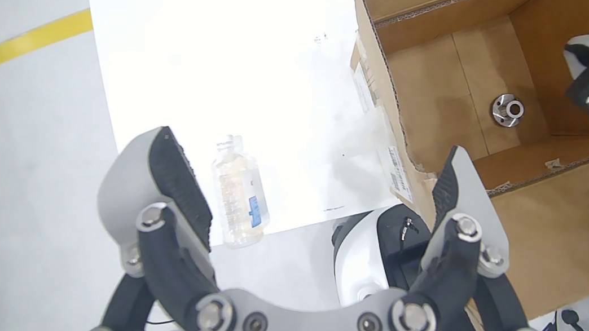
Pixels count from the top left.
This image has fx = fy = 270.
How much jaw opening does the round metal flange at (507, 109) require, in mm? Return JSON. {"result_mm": 52}
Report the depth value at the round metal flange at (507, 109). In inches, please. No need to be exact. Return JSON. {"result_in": 17}
